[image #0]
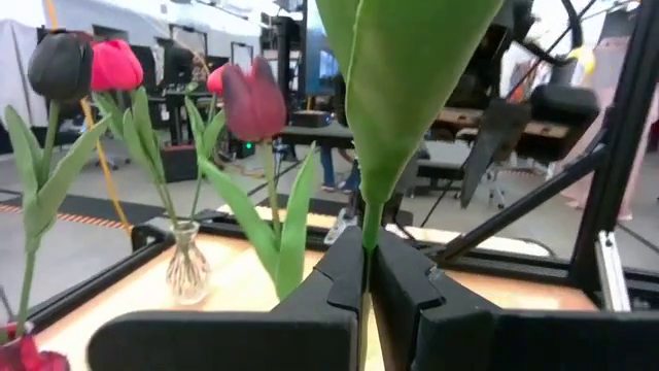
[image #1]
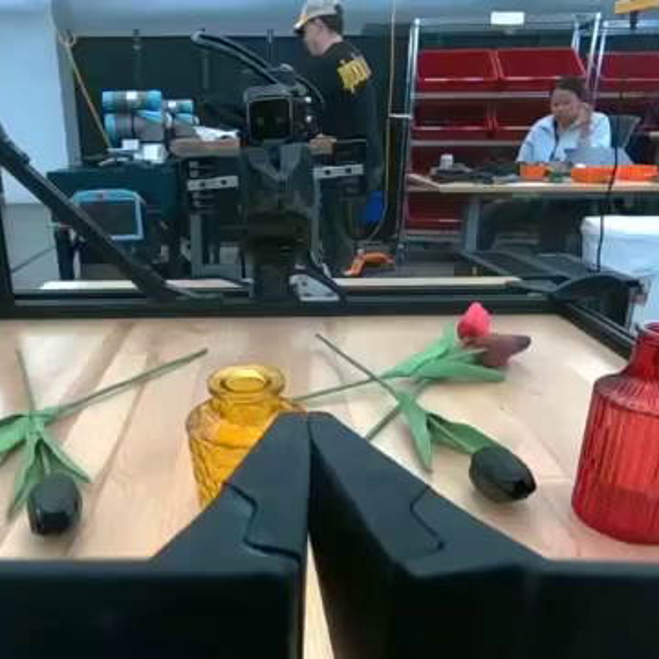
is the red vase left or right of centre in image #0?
Left.
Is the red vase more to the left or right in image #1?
Right.
